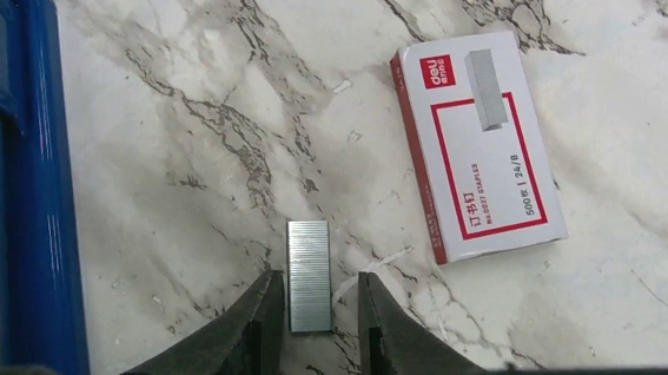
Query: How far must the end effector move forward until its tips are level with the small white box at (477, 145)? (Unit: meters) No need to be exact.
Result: about 0.04 meters
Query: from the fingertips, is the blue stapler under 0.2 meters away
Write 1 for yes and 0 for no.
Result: 1
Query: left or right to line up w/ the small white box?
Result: right
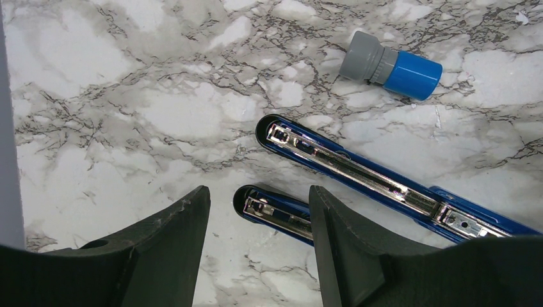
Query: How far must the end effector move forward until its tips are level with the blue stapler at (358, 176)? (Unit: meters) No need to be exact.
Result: about 0.04 meters
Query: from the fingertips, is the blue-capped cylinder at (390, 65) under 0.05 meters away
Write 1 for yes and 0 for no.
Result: 0
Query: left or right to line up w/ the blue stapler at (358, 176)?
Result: right
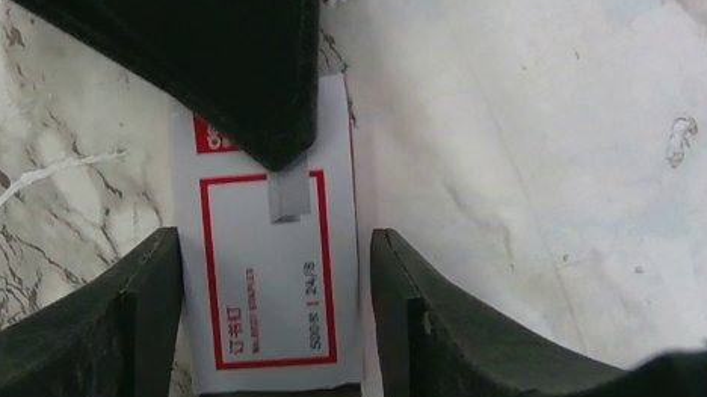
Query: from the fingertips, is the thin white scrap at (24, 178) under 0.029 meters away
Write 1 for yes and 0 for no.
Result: 0
